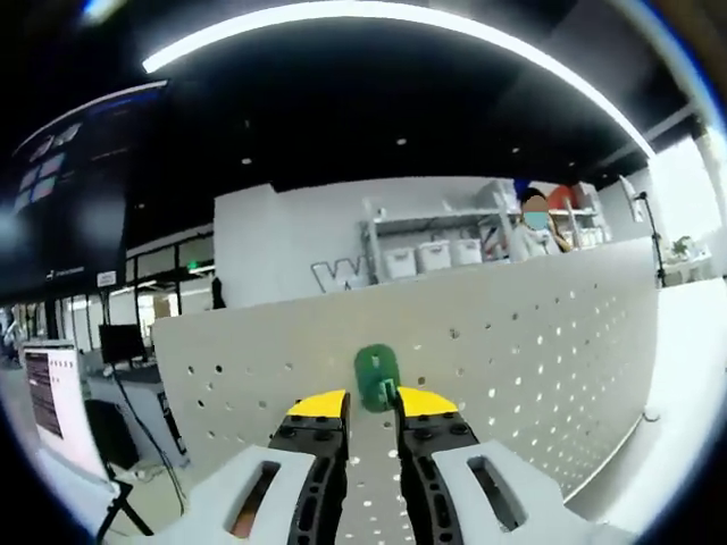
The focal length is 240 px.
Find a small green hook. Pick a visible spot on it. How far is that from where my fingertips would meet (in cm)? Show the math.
Where the fingertips would meet: at (362, 371), depth: about 12.4 cm
Small green hook: at (373, 375), depth: about 13.4 cm
Forward = object depth - fingertip depth = 13.4 - 12.4 = 1.0 cm
Right of the fingertips: about 0.6 cm
Down from the fingertips: about 0.6 cm
Straight-line distance = sqrt(forward^2 + right^2 + down^2) = sqrt(1.0^2 + 0.6^2 + 0.6^2) = 1.3 cm
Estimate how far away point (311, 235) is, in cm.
264.4
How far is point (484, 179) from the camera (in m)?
3.011
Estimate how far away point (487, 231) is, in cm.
279.3
